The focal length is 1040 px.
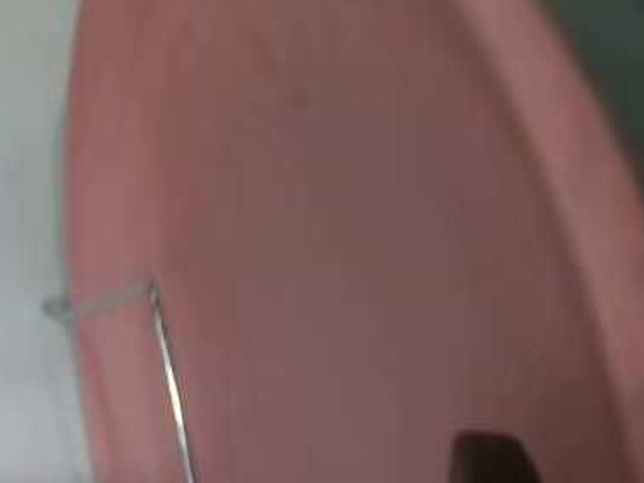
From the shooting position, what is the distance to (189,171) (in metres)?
0.243

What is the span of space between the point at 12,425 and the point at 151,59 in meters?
0.107

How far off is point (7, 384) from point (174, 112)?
91 mm

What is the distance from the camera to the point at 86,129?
262 millimetres

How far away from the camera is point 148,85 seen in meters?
0.243

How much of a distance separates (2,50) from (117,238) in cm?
7.0

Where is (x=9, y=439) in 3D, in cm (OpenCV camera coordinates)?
(-8.2, 5.2, 27.2)

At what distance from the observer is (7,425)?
273 mm

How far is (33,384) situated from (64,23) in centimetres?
10.6

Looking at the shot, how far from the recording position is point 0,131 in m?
0.290

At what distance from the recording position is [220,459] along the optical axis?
0.254 meters

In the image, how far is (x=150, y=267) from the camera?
0.268m

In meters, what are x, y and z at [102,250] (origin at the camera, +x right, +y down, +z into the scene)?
(-0.058, 0.002, 0.274)

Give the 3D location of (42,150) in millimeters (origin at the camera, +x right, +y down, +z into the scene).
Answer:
(-79, -26, 293)

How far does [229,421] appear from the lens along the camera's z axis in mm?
248

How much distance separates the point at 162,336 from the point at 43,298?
0.126 ft

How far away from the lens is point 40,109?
0.969ft
